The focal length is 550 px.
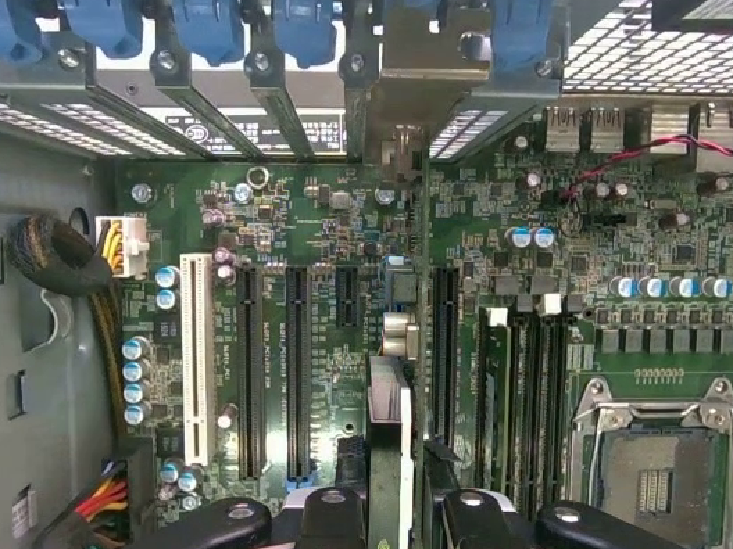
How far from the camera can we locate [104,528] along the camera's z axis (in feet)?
0.66

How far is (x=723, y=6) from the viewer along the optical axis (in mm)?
91

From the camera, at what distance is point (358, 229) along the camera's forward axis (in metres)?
0.23

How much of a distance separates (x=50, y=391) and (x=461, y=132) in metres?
0.16

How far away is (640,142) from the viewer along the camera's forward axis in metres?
0.21

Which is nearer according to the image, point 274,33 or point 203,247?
point 274,33

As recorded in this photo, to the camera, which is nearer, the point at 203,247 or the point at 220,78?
the point at 220,78

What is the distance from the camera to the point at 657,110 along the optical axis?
0.658 ft

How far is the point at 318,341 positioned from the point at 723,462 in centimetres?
18.7

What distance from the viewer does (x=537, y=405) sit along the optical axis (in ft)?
0.77

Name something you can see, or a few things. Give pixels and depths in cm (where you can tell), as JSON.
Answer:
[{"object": "card", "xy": [390, 423]}, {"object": "empty CPU socket", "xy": [653, 466], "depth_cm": 23.7}]

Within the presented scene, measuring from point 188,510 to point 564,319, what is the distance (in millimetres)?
179

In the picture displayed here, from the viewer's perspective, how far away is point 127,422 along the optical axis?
0.22m

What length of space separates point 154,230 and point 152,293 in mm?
26

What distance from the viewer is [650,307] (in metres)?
0.23

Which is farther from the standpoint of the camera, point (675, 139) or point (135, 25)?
point (675, 139)

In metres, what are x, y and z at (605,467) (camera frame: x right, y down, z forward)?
(0.105, 0.085, 0.236)

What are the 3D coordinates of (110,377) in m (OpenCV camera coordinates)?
(-0.106, 0.043, 0.225)
